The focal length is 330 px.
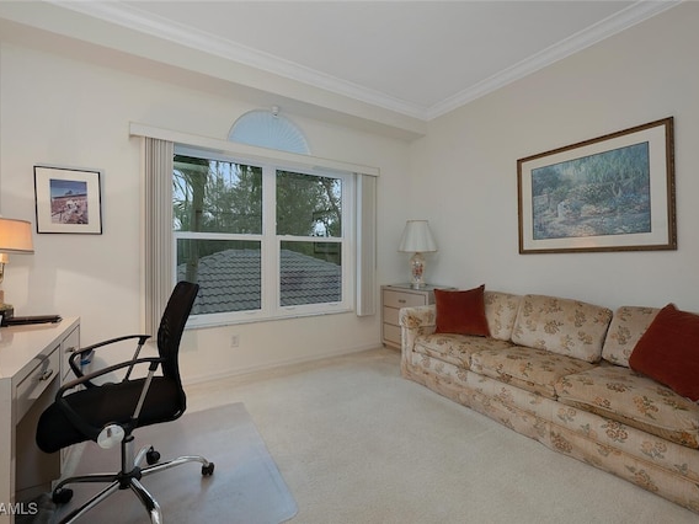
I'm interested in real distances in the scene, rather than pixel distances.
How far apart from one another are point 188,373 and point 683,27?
4.63 metres

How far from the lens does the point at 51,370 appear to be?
5.13 feet

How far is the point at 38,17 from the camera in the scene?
2.23 meters

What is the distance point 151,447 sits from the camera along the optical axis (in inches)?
77.4

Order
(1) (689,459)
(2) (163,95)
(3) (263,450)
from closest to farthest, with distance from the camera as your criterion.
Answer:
(1) (689,459), (3) (263,450), (2) (163,95)

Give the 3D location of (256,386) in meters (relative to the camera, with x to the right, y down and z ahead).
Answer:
(-0.83, 1.12, 2.98)

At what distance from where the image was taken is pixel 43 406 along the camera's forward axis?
1.74 meters

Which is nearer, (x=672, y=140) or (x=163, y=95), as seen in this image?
(x=672, y=140)

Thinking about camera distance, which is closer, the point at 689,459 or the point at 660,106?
the point at 689,459

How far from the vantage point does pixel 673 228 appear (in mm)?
2339

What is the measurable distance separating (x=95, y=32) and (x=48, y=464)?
2778 mm

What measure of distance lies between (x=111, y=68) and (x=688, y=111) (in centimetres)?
428

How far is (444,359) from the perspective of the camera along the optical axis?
2.77m

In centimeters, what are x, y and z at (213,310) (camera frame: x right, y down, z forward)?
(-134, 48, 329)

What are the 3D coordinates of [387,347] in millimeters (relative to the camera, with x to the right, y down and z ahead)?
(474, 1082, 4230)

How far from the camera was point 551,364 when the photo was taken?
2.24 m

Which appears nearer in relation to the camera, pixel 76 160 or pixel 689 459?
pixel 689 459

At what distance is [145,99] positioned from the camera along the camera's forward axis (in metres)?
2.82

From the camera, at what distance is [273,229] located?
362 centimetres

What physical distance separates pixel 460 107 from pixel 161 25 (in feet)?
9.80

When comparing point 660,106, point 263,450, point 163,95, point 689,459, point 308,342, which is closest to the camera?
point 689,459

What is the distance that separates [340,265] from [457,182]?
66.6 inches

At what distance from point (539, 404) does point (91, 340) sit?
329 centimetres
